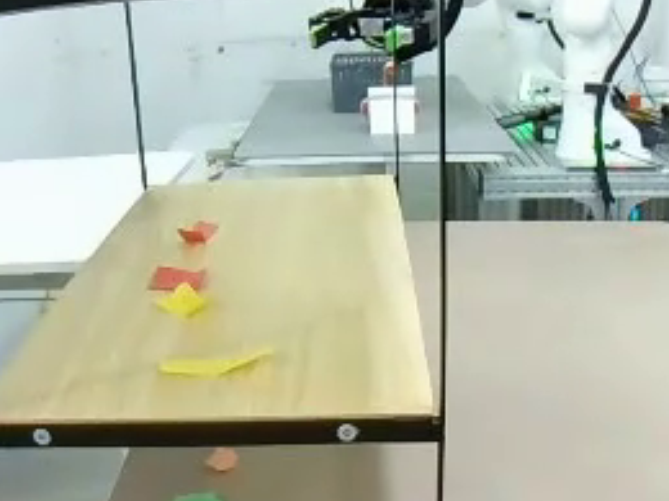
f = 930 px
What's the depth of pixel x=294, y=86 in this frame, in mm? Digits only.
2958
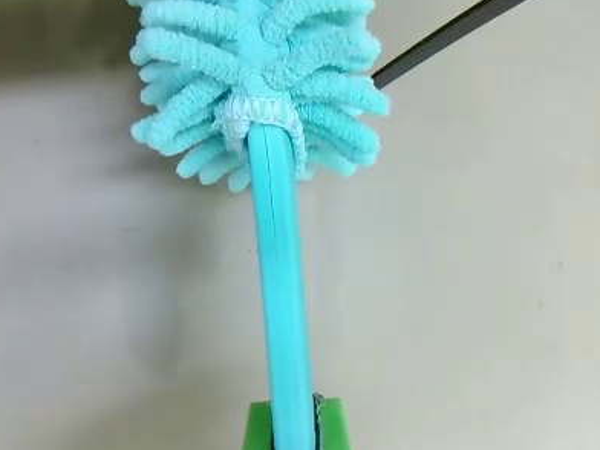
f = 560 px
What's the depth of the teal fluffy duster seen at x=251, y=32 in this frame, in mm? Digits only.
128
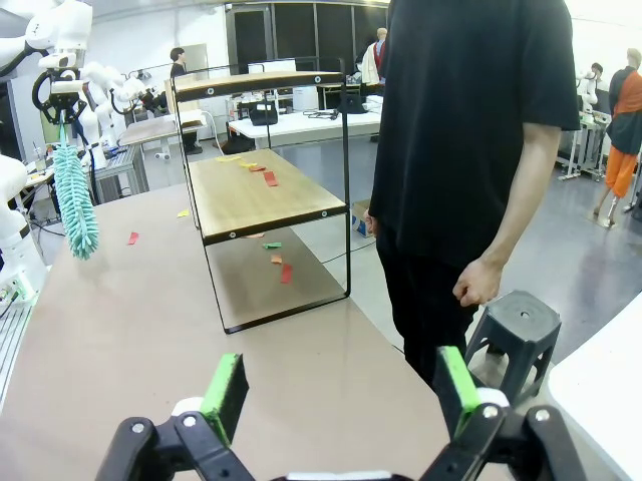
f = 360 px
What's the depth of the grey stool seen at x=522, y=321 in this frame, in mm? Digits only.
1069
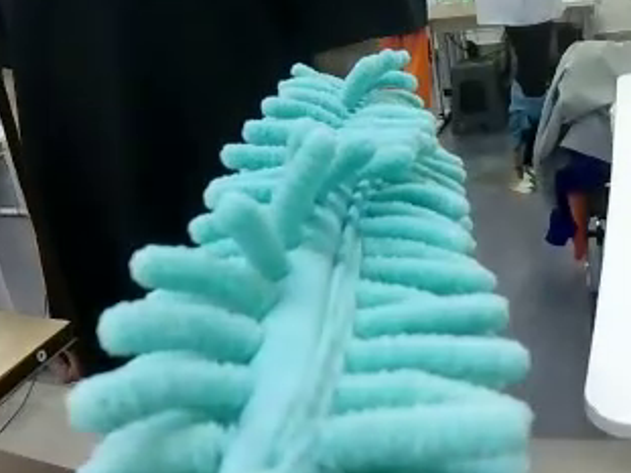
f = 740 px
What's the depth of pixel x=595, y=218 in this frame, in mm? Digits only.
2206
